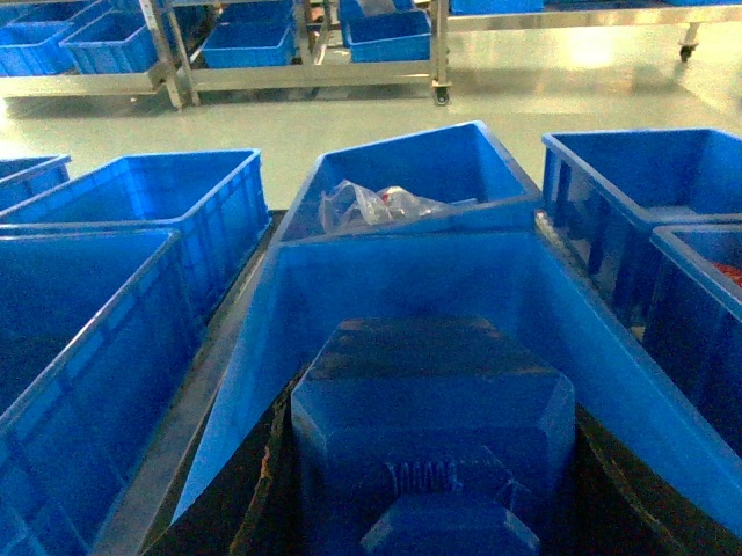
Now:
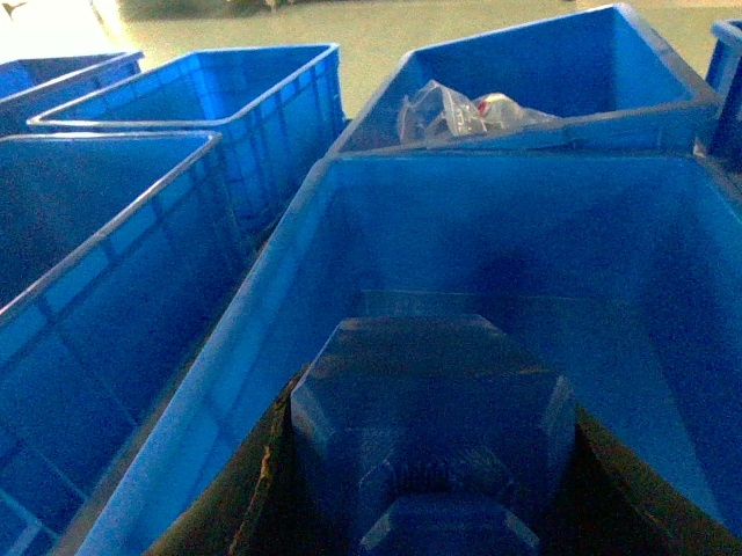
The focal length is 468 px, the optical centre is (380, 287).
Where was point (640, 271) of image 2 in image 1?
[514, 314]
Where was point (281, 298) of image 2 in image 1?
[261, 352]
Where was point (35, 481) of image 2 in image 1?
[54, 530]
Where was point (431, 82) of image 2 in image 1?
[344, 181]
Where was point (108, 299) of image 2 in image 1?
[103, 372]
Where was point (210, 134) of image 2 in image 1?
[169, 231]
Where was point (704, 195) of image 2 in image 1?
[542, 258]
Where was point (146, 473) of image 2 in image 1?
[204, 465]
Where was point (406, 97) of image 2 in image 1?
[323, 193]
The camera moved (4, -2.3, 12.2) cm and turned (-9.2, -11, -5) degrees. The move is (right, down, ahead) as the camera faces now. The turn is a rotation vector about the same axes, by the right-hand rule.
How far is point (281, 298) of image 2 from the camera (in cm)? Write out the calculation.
Match in image 1: (261, 352)
Lens distortion: small
With the camera's turn undone = (261, 352) rotated by (9.2, 11, 5) degrees = (352, 269)
Parallax in x = 352 - 281 = 71 px
Pixels from centre = 352 - 380 = -28 px
Depth = (focal length * move right - pixels from centre * move ahead) / parallax = (468 * 4 - (-28) * 12.2) / 71 = (1872 - (-341.6)) / 71 = 2213.6 / 71 = 31.2 cm
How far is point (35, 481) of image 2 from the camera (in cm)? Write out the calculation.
Match in image 1: (54, 530)
Lens distortion: small
With the camera's turn undone = (54, 530) rotated by (9.2, 11, 5) degrees = (174, 402)
Parallax in x = 174 - 35 = 139 px
Pixels from centre = 174 - 380 = -206 px
Depth = (focal length * move right - pixels from centre * move ahead) / parallax = (468 * 4 - (-206) * 12.2) / 139 = (1872 - (-2513.2)) / 139 = 4385.2 / 139 = 31.5 cm
